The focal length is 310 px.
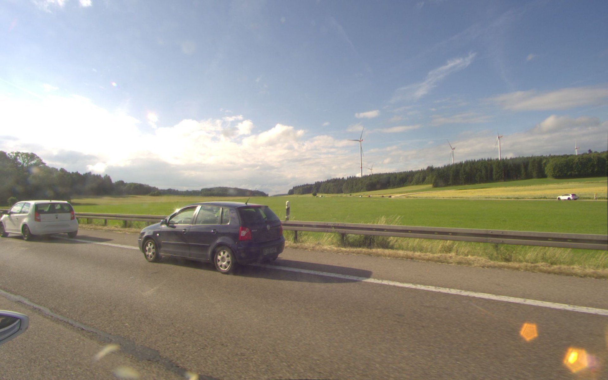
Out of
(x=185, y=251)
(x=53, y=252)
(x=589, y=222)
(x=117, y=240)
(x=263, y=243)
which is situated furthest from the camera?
(x=589, y=222)

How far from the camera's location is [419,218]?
44897 mm

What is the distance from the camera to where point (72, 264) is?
7216 millimetres

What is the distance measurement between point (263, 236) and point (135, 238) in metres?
7.97

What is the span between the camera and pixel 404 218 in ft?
151

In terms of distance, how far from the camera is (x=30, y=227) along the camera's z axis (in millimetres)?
11590

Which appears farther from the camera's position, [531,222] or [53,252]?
[531,222]

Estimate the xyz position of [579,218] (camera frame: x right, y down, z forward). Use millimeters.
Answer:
(33167, 2694, 37475)

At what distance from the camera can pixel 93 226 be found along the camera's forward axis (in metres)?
16.3

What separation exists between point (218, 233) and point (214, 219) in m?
2.18

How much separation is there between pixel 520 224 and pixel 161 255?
37.2 m

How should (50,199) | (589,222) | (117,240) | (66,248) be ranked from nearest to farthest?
(66,248), (117,240), (50,199), (589,222)

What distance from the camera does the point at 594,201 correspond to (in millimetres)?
71616

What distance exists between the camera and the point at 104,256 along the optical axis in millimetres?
8239

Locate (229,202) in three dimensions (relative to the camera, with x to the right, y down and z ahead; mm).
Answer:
(-1725, 140, 7127)

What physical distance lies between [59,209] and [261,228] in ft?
34.8

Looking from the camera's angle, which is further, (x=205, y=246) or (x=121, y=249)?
(x=121, y=249)

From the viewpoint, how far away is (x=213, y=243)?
6465mm

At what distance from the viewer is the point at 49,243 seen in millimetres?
10815

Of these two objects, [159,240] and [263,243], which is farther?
[159,240]

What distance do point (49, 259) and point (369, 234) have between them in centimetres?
838

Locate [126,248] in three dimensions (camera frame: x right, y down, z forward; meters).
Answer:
(-5.52, 1.58, 9.63)

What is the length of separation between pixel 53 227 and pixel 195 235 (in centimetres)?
883
